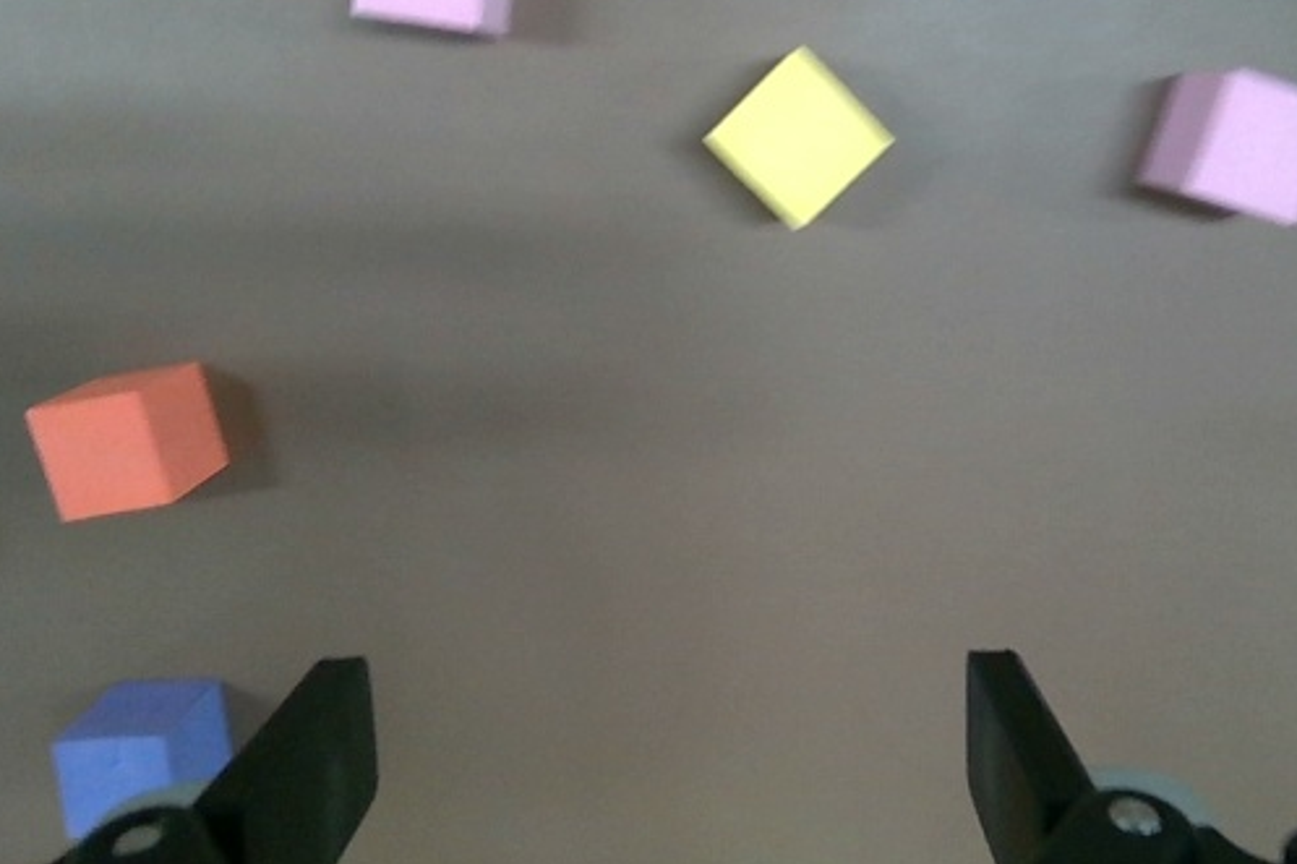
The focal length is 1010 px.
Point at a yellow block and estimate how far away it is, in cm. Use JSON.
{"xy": [799, 137], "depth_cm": 48.0}
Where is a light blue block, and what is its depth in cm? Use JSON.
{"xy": [150, 737], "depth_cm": 53.8}
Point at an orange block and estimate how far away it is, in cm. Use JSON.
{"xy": [126, 439], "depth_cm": 50.7}
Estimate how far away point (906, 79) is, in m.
0.53
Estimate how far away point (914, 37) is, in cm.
52.9
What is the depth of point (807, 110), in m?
0.48
